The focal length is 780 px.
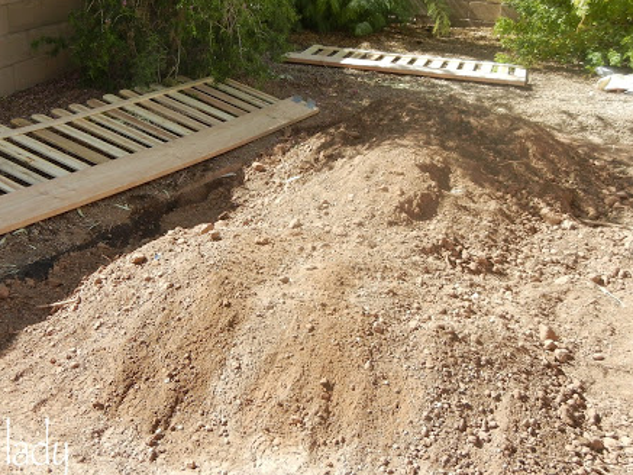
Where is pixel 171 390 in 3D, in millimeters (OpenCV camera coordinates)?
(-521, 547, 2824)

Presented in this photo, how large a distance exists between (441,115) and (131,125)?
2164mm

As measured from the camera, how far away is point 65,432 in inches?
106

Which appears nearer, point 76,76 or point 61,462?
point 61,462

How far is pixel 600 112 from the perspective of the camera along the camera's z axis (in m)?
6.41

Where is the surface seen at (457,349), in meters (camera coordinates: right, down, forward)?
(0.52, 0.42, 2.97)

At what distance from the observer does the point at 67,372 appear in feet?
9.62

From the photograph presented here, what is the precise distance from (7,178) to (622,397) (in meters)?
3.33

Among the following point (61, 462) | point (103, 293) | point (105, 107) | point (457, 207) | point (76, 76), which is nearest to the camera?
point (61, 462)

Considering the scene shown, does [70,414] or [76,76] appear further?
[76,76]

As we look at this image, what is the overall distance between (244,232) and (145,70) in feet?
8.15

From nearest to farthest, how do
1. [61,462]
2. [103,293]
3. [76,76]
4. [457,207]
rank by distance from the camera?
[61,462] < [103,293] < [457,207] < [76,76]

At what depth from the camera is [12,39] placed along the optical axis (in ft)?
18.8

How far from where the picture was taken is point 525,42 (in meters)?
7.54

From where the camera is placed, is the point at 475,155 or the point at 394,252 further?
the point at 475,155

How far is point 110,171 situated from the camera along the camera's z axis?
459 centimetres

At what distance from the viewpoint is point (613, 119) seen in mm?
6254

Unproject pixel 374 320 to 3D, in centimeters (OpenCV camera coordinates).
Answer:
(22, 32, 307)

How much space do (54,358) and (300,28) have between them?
653 centimetres

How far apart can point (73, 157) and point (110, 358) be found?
2314 millimetres

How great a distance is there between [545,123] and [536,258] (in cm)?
230

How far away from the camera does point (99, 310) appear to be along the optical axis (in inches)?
127

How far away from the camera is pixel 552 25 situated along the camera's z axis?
7.52 m
